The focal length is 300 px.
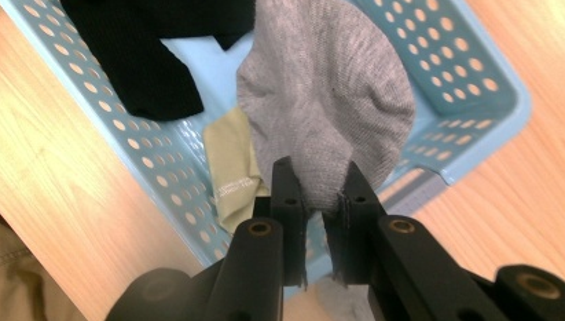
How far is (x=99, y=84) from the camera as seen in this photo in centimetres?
20.2

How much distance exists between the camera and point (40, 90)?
26.5cm

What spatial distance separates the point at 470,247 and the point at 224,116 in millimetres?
240

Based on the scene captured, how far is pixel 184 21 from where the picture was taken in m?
0.246

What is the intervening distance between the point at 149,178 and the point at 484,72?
212mm

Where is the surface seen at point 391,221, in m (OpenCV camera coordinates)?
(0.026, 0.015, 0.071)

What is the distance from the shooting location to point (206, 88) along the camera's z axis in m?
0.256

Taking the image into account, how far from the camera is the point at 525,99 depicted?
16.5cm

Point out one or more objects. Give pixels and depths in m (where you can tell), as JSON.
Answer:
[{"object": "light blue basket", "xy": [151, 154], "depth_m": 0.203}, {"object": "beige sock", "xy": [231, 168], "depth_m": 0.236}, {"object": "grey sock", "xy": [327, 101]}, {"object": "black sock", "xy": [142, 44], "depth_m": 0.237}]

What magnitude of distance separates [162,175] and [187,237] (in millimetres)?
46

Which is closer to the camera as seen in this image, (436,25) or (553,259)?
(436,25)

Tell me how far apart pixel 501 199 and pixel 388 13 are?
0.181 meters

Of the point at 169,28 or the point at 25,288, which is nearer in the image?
the point at 169,28

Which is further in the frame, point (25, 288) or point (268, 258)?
point (25, 288)

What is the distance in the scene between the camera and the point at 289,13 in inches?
3.41

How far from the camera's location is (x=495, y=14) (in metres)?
0.238

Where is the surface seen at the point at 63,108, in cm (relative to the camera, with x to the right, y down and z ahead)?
(-19.3, -4.6, 26.4)

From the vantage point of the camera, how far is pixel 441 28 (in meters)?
0.184
